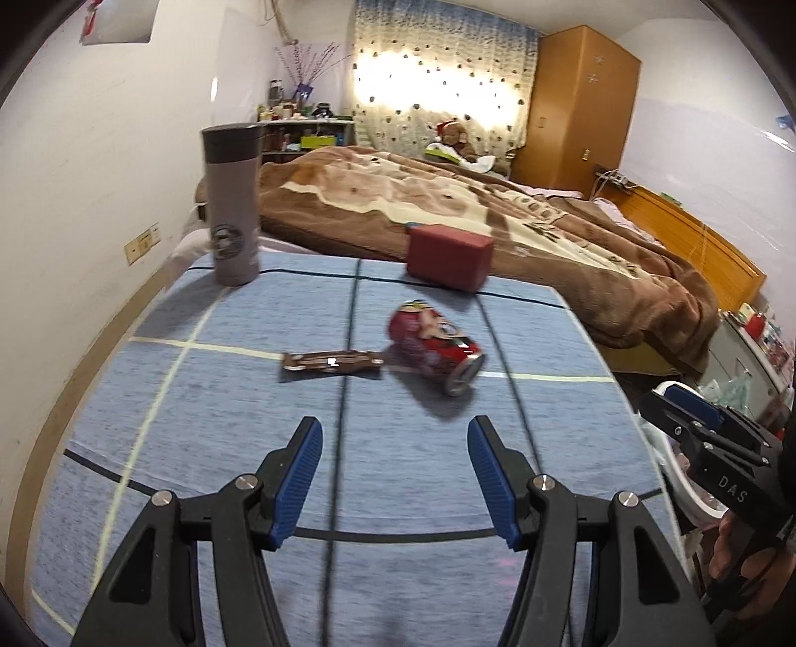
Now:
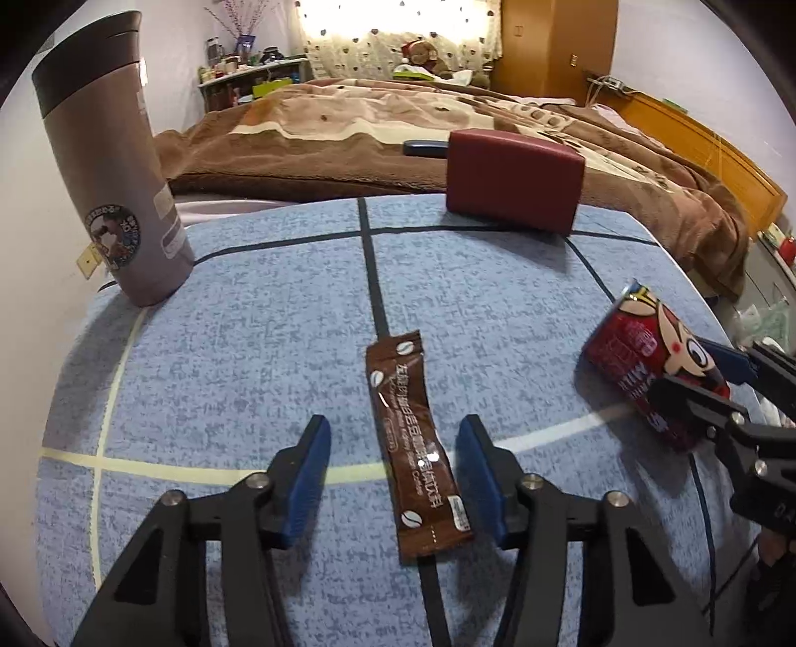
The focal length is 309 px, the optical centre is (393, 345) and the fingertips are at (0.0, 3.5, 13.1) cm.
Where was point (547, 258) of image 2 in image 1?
[451, 304]
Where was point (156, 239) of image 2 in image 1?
[247, 252]
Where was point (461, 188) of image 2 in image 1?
[414, 261]
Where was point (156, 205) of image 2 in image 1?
[253, 235]
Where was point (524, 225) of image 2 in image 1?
[448, 285]
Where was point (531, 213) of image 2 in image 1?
[451, 279]
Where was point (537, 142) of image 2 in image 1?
[466, 237]
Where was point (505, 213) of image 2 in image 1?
[436, 278]
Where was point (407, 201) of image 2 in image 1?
[387, 264]
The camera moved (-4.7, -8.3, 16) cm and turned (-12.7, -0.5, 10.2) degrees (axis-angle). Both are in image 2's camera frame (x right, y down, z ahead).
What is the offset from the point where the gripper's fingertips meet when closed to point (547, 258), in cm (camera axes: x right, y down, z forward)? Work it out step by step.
Same point in image 1: (451, 304)
Lens distortion: too large to triangulate
Depth by eye ≈ 19.5 cm
Right of the camera ≈ 11.0 cm
Down from the camera ≈ -6.2 cm
Offset = (right, down, depth) - fingertips = (11.0, -6.2, 19.5) - (0.0, 3.5, 13.1) = (11.0, -9.7, 6.4) cm
Would the fingertips close on that exact spot? no
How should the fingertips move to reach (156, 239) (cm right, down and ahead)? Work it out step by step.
Same point in image 1: (247, 252)
Lens distortion: too large to triangulate
Depth by eye ≈ 14.1 cm
Right of the camera ≈ -14.8 cm
Down from the camera ≈ -6.6 cm
Offset = (right, down, depth) - fingertips = (-14.8, -6.6, 14.1) - (0.0, 3.5, 13.1) = (-14.8, -10.1, 1.0) cm
Would the fingertips close on that exact spot? no
